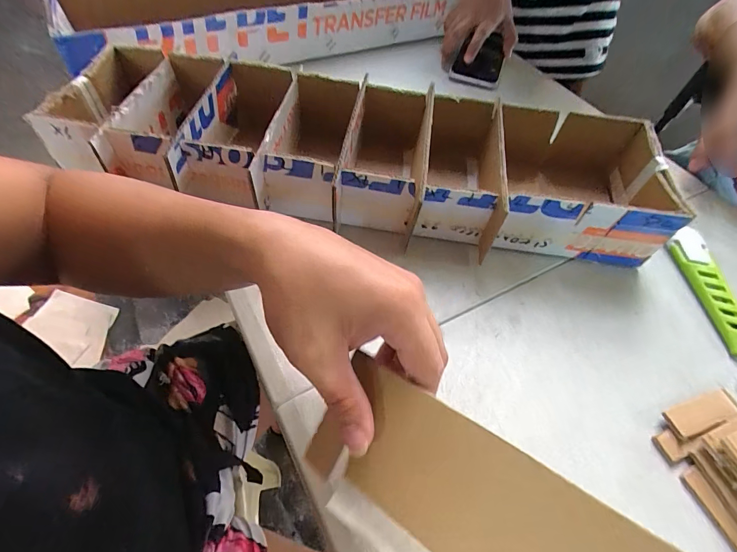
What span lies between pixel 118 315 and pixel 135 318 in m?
0.054

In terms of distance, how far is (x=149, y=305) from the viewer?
3.877 ft

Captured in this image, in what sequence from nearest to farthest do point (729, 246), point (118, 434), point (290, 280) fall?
1. point (290, 280)
2. point (118, 434)
3. point (729, 246)

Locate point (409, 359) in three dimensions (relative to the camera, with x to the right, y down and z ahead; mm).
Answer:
(21, 44, 195)

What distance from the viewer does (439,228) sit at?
384 millimetres

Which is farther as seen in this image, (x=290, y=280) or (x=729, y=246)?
(x=729, y=246)

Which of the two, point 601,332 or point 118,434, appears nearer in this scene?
point 118,434

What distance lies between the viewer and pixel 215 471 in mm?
430

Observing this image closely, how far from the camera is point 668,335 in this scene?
34.8cm

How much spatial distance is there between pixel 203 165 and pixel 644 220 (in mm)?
414

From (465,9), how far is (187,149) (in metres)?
0.498

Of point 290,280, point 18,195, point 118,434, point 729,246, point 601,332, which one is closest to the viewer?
point 290,280

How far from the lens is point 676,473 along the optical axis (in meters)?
0.281

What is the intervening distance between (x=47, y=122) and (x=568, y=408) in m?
0.521

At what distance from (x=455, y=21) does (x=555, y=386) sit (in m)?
0.570

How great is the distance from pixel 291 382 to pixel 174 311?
1057mm

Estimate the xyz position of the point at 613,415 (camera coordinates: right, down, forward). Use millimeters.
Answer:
(201, 115, 306)

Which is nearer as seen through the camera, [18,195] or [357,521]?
[357,521]

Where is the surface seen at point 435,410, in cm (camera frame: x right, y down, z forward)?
(3.4, 6.9, 19.0)

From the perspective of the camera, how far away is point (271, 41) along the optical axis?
1.873 ft

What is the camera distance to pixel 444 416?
188 mm

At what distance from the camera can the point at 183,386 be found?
1.497ft

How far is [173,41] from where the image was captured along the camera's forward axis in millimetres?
500
